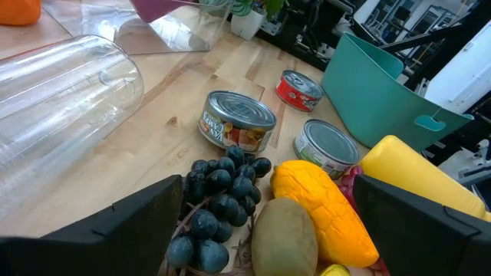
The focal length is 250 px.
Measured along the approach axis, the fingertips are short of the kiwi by 4.4 cm.
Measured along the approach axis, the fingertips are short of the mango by 8.3 cm.
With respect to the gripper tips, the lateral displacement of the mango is 5.3 cm to the right.
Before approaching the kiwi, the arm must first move 1.6 cm to the right and 6.8 cm down.
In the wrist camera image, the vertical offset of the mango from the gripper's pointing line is 7.0 cm down.
